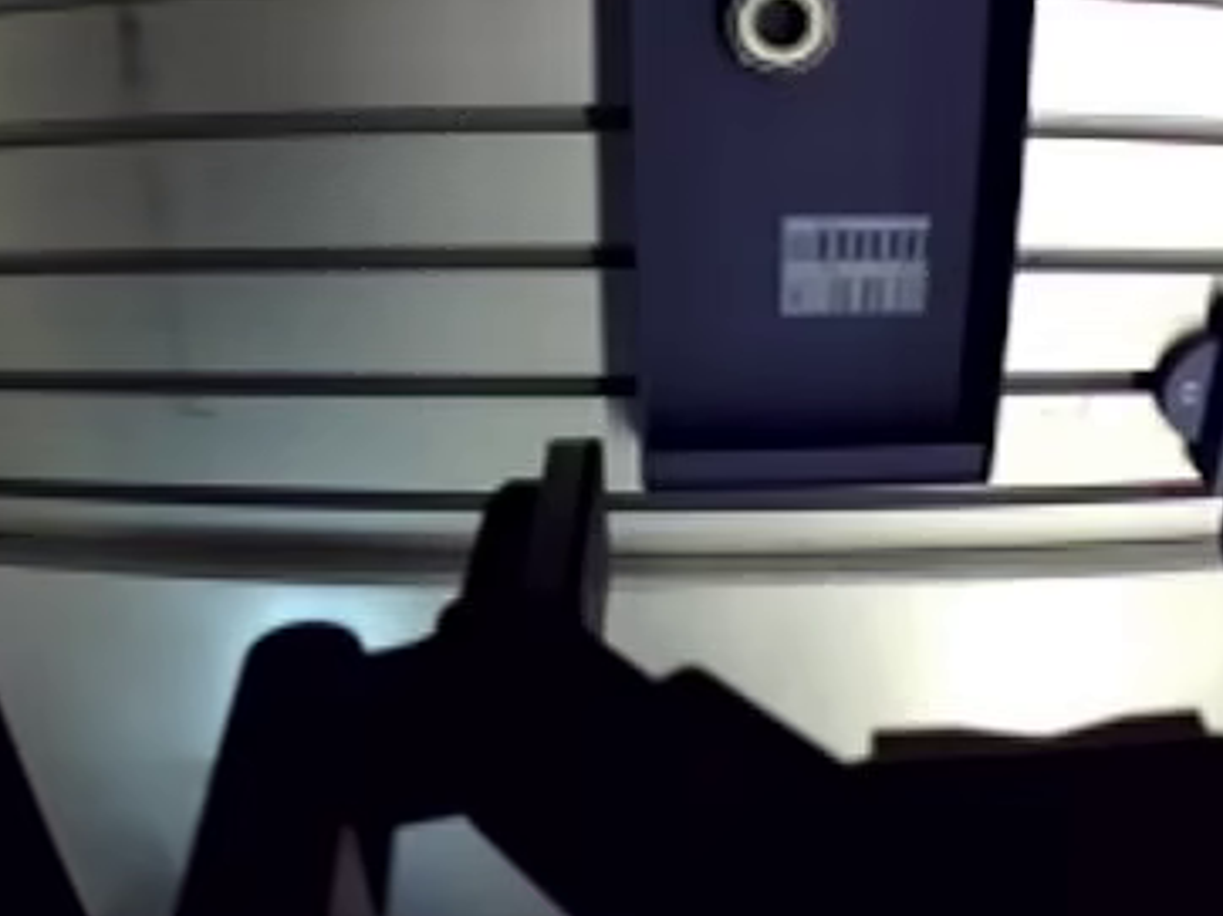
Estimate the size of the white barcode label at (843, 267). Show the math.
Real size ≈ 5.1 cm
Opposite edges: (782, 267), (927, 267)
Apparent size = 927 - 782 = 145 px
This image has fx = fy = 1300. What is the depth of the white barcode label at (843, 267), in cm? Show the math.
Distance from the camera = focal length * real size / apparent size = 1300 * 5.1 / 145 = 45.7 cm
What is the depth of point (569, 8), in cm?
41.1
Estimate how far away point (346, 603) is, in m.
0.49
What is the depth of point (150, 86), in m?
0.41
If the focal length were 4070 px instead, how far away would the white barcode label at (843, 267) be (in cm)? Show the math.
Distance from the camera = focal length * real size / apparent size = 4070 * 5.1 / 145 = 143.2 cm
